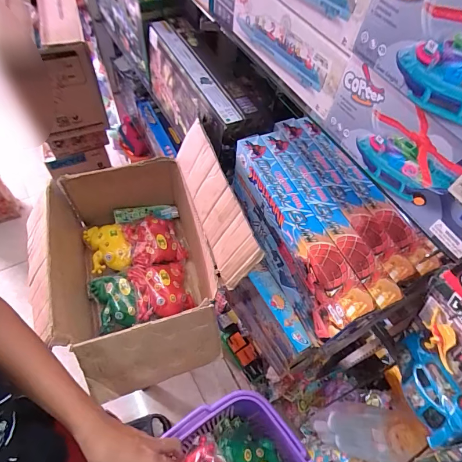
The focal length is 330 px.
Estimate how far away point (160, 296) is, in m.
0.811
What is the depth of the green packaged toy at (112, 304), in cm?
82.5
